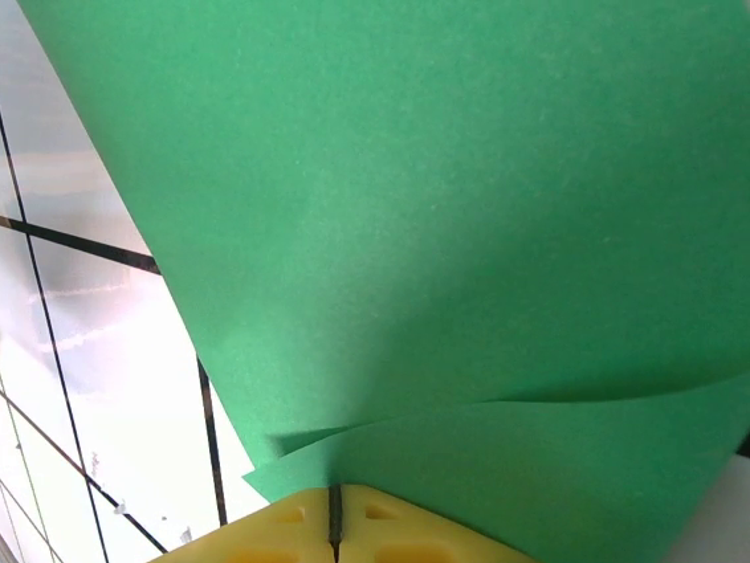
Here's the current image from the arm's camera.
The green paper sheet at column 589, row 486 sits 47 millimetres from the gripper's fingertips.
